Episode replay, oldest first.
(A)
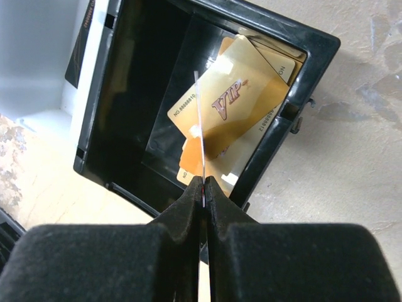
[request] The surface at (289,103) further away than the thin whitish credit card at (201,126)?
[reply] No
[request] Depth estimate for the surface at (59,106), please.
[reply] 263mm
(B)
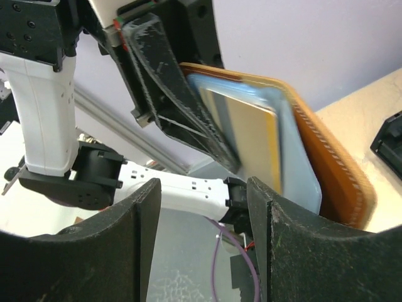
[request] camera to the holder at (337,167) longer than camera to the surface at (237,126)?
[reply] No
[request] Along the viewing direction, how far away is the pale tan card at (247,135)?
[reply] 154mm
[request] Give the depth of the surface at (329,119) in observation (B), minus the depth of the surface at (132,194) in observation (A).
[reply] 376mm
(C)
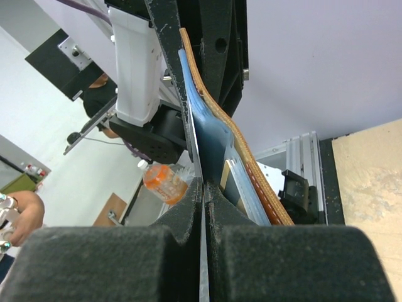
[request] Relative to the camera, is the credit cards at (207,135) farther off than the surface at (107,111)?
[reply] No
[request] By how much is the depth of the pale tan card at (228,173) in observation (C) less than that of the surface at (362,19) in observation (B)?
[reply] 377mm
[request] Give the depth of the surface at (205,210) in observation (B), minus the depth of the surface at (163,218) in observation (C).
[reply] 353mm
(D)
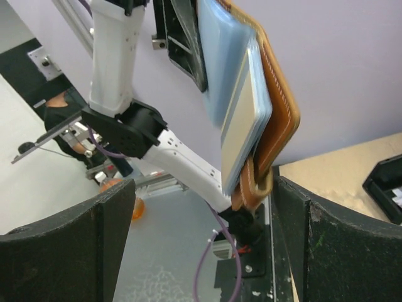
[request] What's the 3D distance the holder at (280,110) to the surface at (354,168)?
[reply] 610mm
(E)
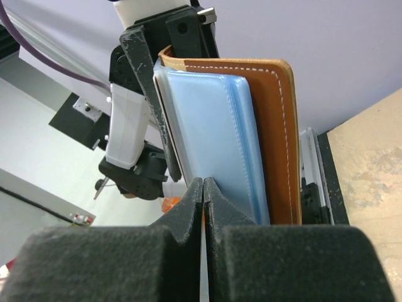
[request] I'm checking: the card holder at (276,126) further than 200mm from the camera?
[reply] No
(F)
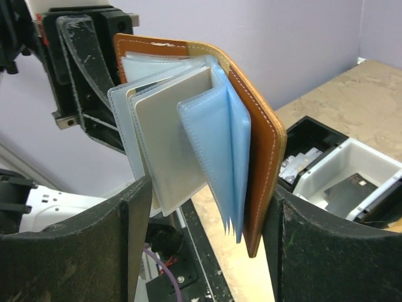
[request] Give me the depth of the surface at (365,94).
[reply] 686mm
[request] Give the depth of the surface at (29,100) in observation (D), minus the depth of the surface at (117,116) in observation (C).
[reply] 600mm
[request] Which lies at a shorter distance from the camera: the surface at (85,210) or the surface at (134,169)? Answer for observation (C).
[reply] The surface at (85,210)
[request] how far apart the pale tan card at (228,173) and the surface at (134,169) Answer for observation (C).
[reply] 3149mm
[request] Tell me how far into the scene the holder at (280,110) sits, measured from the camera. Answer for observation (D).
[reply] 111mm
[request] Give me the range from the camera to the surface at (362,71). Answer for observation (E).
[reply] 559mm
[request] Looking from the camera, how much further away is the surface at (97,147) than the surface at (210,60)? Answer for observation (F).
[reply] 559mm
